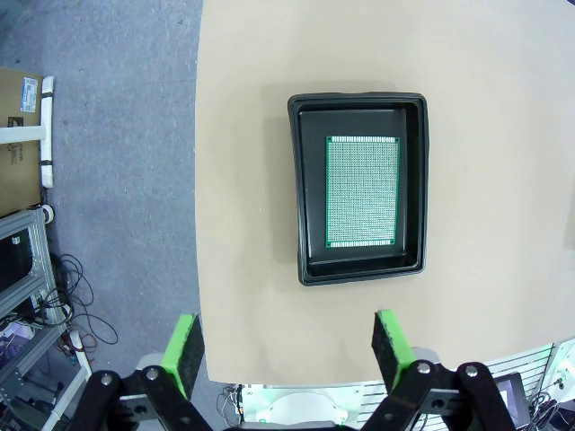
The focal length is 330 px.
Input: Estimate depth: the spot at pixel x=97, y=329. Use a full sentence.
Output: From the viewpoint of this photo, the spot at pixel x=97, y=329 is 1.36 metres away.
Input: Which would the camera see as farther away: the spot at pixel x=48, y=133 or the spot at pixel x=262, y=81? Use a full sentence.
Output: In this photo, of the spot at pixel x=48, y=133 and the spot at pixel x=262, y=81, the more distant one is the spot at pixel x=48, y=133.
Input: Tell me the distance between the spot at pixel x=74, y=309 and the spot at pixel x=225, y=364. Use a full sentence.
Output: As the crow flies, the spot at pixel x=74, y=309 to the spot at pixel x=225, y=364 is 1.39 metres.
